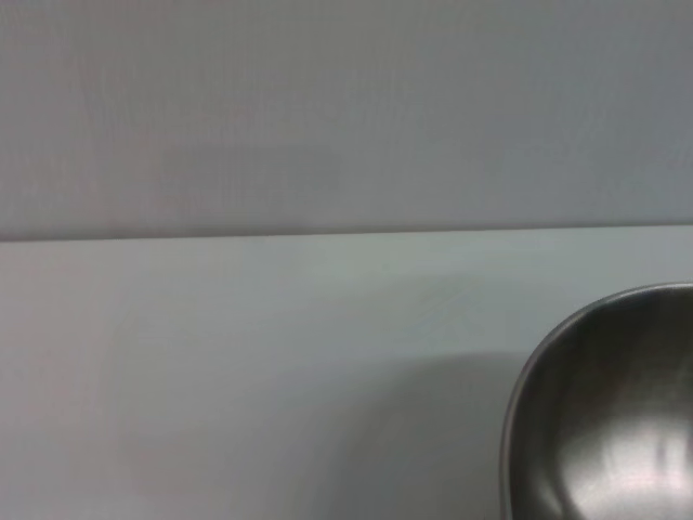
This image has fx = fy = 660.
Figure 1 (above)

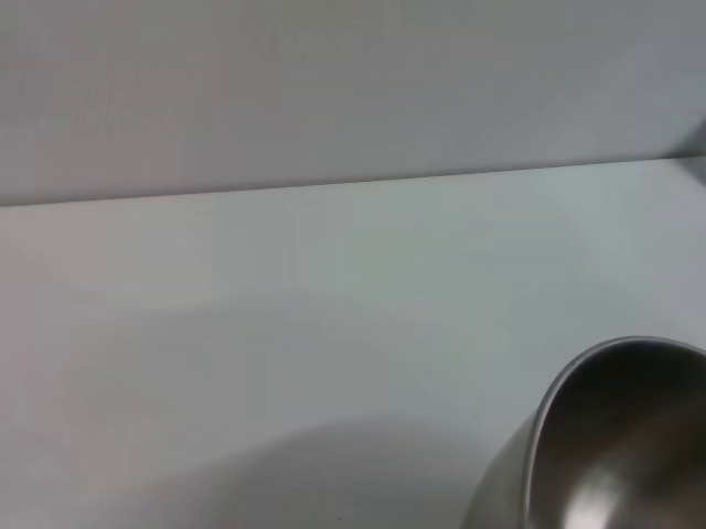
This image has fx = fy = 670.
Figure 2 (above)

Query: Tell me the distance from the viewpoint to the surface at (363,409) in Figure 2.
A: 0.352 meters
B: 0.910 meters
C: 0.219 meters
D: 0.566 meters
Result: A
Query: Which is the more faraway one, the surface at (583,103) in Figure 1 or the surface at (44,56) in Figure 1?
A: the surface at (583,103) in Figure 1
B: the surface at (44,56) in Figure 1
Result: A
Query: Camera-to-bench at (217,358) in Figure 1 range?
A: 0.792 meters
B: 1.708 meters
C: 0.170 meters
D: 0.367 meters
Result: D
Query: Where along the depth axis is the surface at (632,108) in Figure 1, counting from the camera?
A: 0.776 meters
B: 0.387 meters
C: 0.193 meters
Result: B
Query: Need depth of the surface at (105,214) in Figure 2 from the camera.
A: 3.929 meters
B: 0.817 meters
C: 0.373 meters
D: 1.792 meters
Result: C
